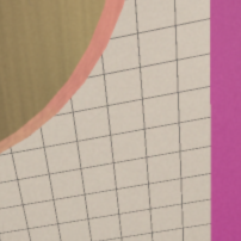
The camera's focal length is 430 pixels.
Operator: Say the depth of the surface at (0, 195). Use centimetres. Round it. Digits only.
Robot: 20
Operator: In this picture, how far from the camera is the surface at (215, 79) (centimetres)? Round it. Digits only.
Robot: 20
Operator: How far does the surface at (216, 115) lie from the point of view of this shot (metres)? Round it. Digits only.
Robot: 0.21
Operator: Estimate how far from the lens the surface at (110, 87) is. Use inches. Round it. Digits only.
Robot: 8
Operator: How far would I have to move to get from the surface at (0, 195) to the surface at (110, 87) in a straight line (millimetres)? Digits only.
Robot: 72
